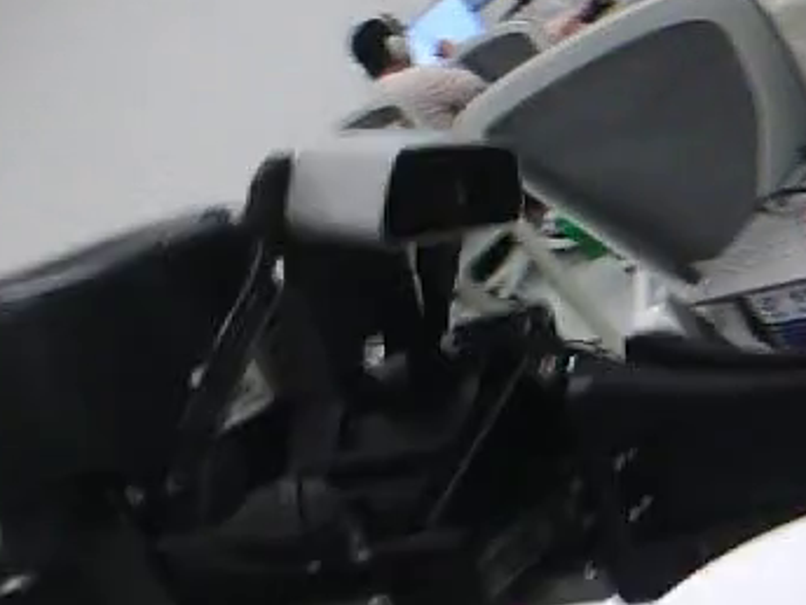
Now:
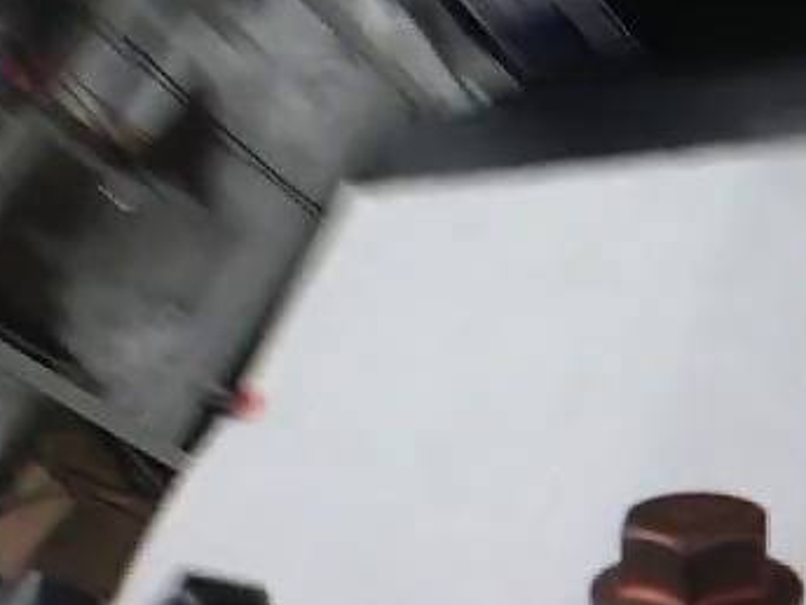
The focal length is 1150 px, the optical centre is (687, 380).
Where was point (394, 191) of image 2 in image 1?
hidden
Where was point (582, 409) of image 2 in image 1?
out of view
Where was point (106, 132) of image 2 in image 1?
hidden
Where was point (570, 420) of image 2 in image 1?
out of view
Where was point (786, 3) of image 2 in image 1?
out of view
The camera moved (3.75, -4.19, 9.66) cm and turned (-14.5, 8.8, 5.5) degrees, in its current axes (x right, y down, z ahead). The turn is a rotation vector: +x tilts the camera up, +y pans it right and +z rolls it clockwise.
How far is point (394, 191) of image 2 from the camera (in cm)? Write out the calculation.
Same point in image 1: hidden, so can't triangulate
Depth by eye ≈ 76.8 cm
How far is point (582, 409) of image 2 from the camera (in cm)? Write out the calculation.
Same point in image 1: out of view, so can't triangulate
Depth by eye ≈ 50.7 cm
